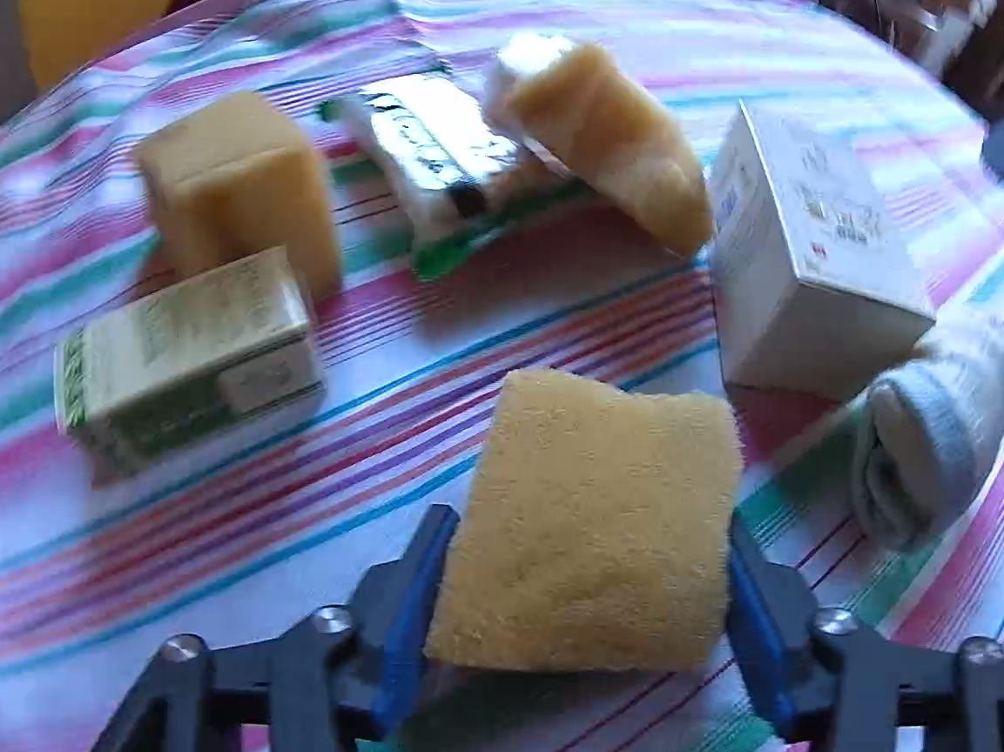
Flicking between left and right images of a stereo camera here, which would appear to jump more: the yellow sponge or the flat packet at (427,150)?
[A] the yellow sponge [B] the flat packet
A
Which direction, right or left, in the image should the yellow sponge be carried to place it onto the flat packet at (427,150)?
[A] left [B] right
A
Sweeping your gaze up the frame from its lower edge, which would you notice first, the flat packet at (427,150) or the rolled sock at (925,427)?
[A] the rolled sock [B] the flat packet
A
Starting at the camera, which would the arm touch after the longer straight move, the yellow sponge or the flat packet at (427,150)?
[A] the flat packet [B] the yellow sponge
A
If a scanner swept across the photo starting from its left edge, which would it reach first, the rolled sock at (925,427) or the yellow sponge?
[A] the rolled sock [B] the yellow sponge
B
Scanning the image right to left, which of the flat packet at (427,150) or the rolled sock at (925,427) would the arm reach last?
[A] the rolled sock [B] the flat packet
B
